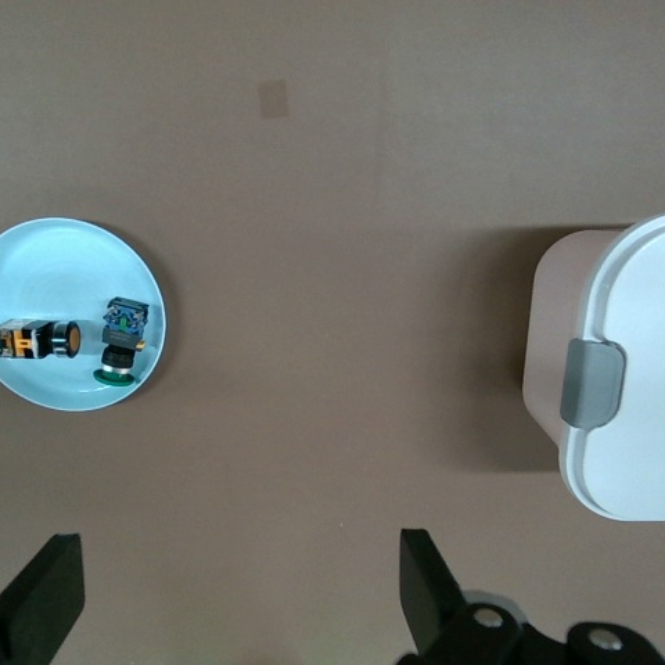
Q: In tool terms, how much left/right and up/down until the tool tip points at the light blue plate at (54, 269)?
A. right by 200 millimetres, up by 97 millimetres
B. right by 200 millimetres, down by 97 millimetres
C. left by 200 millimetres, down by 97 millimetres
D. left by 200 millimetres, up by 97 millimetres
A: D
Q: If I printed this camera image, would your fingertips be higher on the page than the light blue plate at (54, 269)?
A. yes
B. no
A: B
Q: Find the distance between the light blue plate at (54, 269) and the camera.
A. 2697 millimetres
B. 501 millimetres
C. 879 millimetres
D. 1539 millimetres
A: B
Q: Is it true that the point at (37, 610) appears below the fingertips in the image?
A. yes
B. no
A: A
